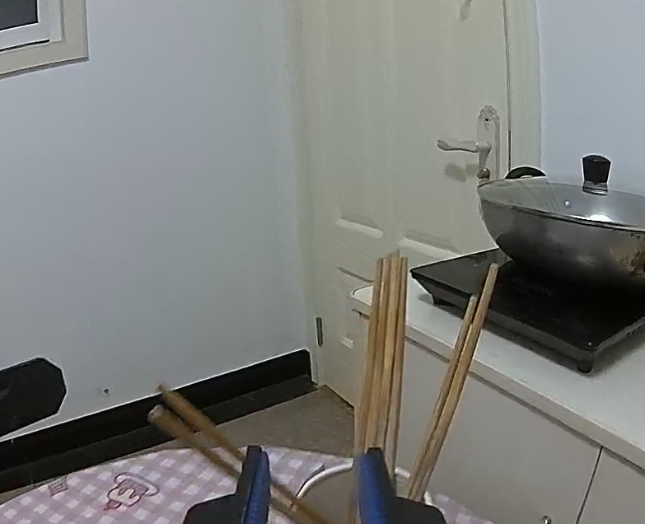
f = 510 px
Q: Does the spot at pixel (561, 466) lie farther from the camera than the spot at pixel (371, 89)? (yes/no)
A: no
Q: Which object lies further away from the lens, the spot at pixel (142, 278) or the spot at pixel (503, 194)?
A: spot at pixel (142, 278)
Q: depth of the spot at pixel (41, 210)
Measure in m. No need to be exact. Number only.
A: 1.4
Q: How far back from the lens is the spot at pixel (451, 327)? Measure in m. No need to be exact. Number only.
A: 0.6
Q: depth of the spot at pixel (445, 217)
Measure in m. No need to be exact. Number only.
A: 1.2
